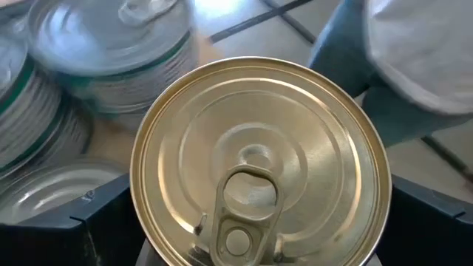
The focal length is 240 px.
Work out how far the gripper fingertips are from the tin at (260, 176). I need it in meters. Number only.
0.031
